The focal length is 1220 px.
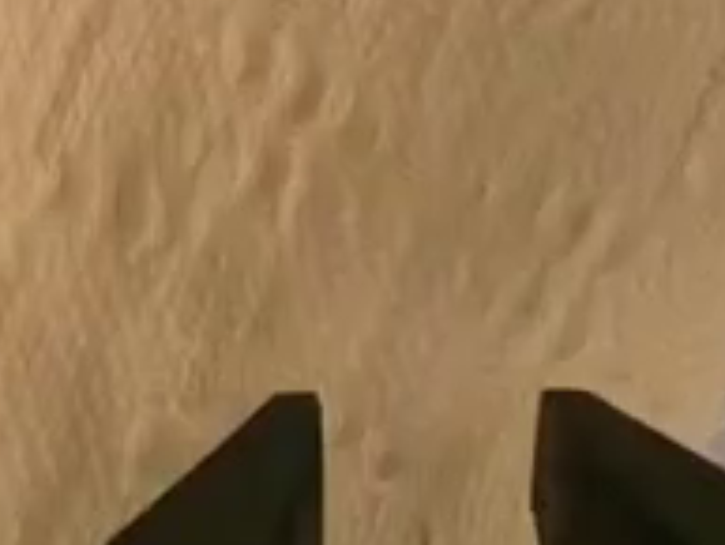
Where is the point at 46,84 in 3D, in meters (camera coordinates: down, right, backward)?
(-0.026, -0.043, -0.163)

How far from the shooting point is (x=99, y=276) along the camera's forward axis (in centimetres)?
16.2

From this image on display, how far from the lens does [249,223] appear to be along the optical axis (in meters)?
0.162

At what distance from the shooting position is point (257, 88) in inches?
6.39

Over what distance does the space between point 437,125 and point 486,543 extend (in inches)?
2.18

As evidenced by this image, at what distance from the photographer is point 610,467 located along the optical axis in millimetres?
87

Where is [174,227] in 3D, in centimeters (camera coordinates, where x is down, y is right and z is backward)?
(-0.6, -2.6, -16.3)

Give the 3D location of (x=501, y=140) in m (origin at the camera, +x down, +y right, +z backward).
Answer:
(-0.018, 0.018, -0.164)

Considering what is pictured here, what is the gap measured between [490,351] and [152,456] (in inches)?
1.85

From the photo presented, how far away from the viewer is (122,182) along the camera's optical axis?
0.536 ft

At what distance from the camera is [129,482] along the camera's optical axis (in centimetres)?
16.0

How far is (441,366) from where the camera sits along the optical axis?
163mm

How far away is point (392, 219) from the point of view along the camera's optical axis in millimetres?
163

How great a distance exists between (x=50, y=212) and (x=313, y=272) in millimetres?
37

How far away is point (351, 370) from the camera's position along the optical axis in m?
0.161

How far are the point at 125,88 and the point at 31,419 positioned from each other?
1.82 inches

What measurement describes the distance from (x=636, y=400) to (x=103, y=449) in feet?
0.231
